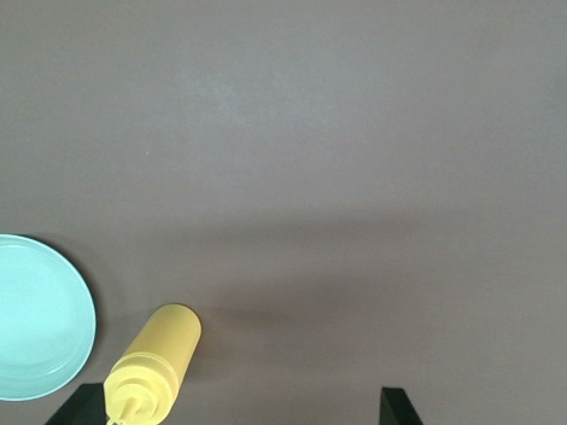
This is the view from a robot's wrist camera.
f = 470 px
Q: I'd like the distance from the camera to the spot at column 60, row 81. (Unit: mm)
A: Looking through the camera, the spot at column 60, row 81 is about 520 mm away.
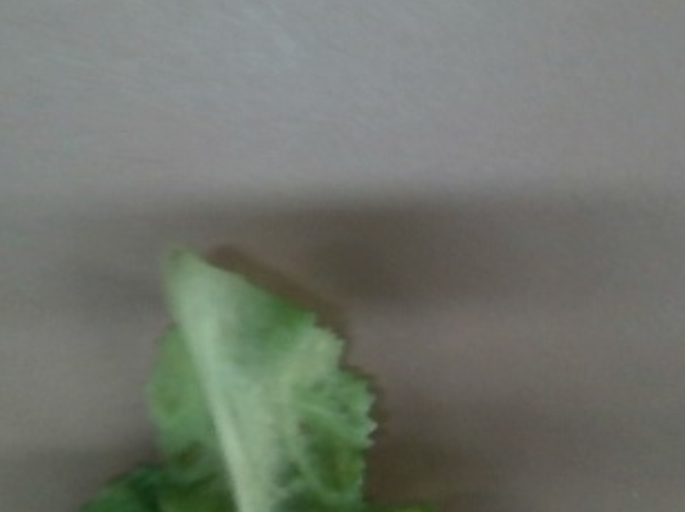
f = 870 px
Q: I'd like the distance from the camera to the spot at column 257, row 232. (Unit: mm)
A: Looking through the camera, the spot at column 257, row 232 is about 232 mm away.
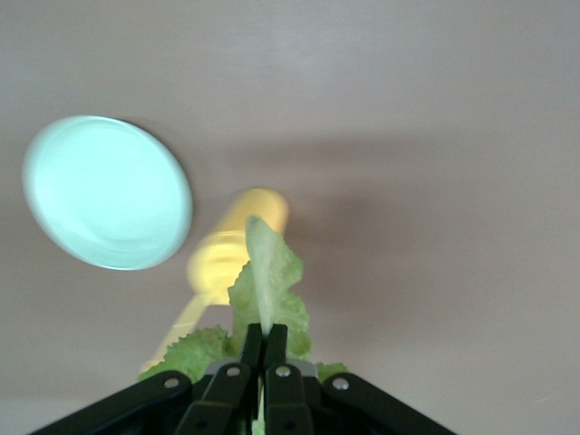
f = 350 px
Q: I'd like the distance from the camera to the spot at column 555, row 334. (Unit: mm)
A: Looking through the camera, the spot at column 555, row 334 is about 492 mm away.
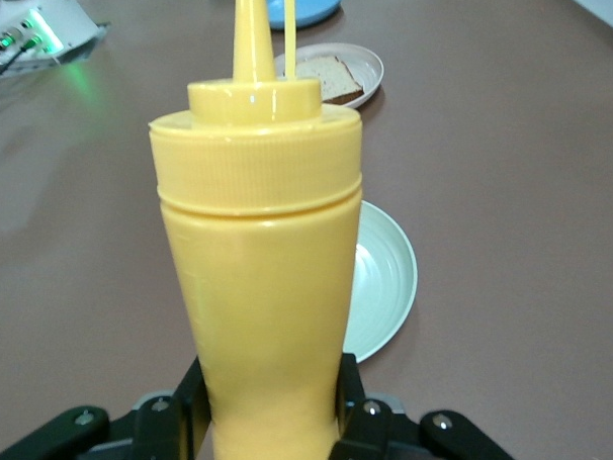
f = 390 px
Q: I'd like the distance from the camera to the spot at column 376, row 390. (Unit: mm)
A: Looking through the camera, the spot at column 376, row 390 is about 307 mm away.
